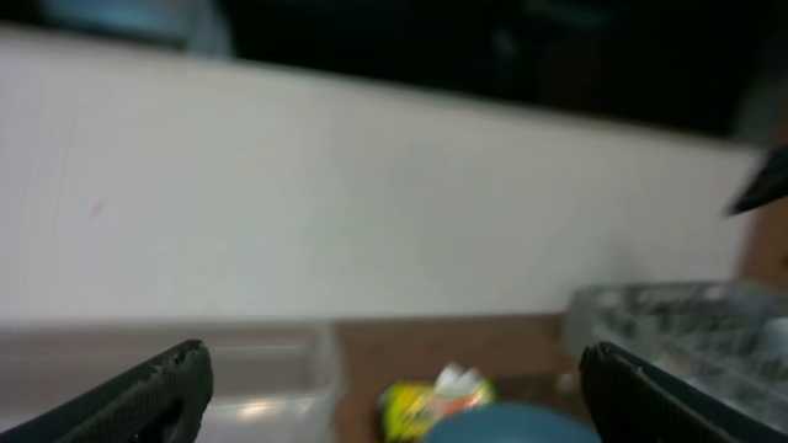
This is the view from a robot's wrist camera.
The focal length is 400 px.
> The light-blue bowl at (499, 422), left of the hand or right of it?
The answer is right.
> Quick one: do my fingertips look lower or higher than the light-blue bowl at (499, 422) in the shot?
In the shot, the fingertips appear higher than the light-blue bowl at (499, 422).
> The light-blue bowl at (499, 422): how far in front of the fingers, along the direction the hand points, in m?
0.192 m in the pointing direction.
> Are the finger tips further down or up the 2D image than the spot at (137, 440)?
The finger tips are further up in the 2D image.
